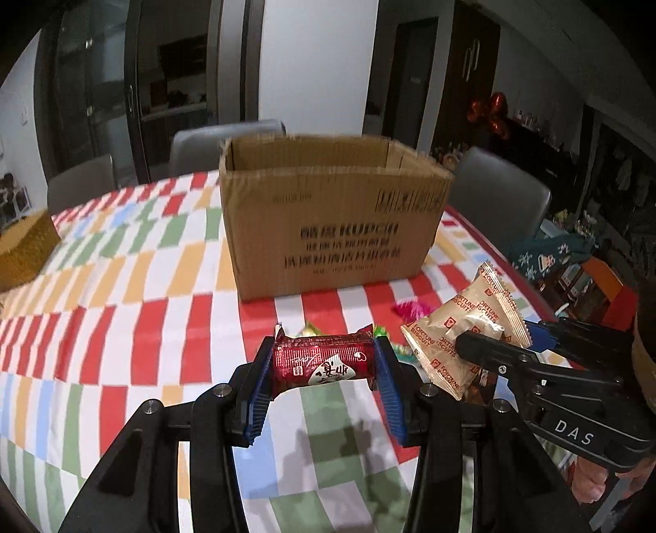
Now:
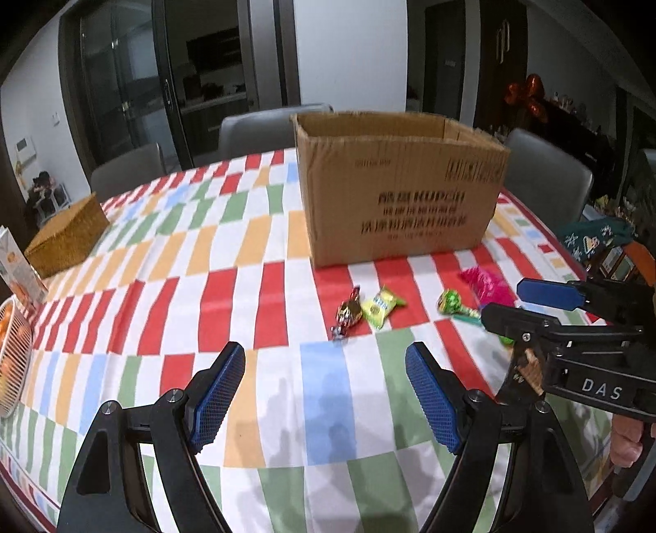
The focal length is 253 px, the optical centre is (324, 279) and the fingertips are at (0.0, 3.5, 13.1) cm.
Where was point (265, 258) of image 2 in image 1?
[194, 290]
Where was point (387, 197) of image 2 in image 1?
[309, 231]
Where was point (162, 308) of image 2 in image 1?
[100, 336]
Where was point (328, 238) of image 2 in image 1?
[250, 274]
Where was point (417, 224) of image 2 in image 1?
[345, 257]
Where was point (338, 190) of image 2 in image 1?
[256, 226]
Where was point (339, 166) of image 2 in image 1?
[256, 202]
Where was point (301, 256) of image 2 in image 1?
[230, 289]
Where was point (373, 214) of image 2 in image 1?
[296, 249]
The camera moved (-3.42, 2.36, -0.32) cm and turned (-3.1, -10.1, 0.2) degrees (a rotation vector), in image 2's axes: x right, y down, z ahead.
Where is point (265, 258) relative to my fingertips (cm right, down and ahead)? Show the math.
Match in image 1: (194, 290)
Lens distortion: too large to triangulate
Depth by eye ≈ 31.4 cm
Right of the camera ≈ -7.5 cm
Down from the camera ≈ -2.6 cm
From the fingertips = (right, down, depth) - fingertips = (-7.5, -2.6, 31.4) - (0.0, 3.5, 13.1) = (-7.5, -6.1, 18.3) cm
Is that point where the fingertips would close? no
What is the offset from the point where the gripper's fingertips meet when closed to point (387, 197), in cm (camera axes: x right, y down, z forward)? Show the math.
Match in image 1: (309, 231)
Lens distortion: too large to triangulate
Depth by eye ≈ 23.1 cm
Right of the camera ≈ 6.1 cm
Down from the camera ≈ -8.0 cm
From the fingertips = (right, down, depth) - fingertips = (6.1, -8.0, 23.1) - (0.0, 3.5, 13.1) = (6.1, -11.5, 10.0) cm
Is that point where the fingertips would close? no
